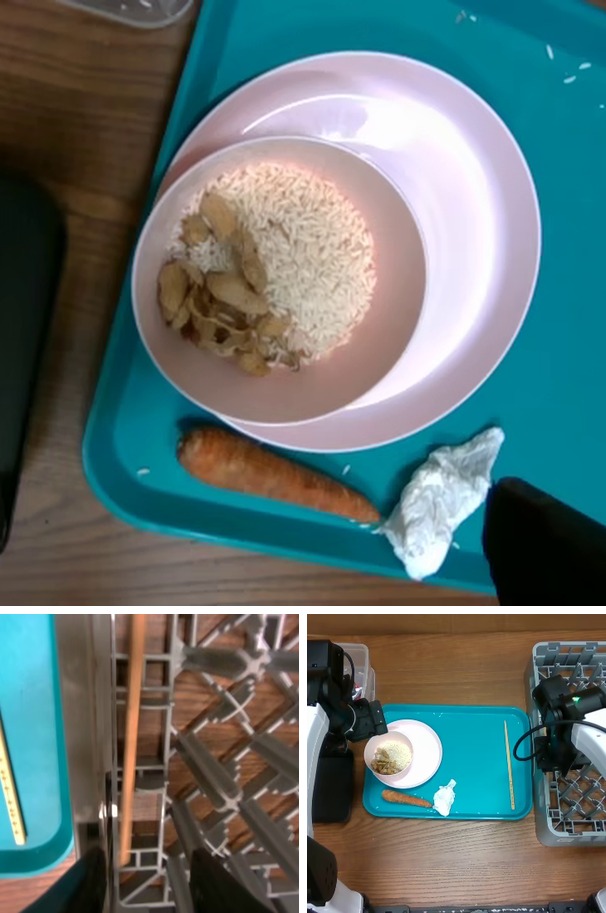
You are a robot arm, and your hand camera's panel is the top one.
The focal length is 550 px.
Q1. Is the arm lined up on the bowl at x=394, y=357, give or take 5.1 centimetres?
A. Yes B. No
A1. B

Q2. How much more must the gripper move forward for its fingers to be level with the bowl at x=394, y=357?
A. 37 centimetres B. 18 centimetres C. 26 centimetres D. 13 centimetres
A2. D

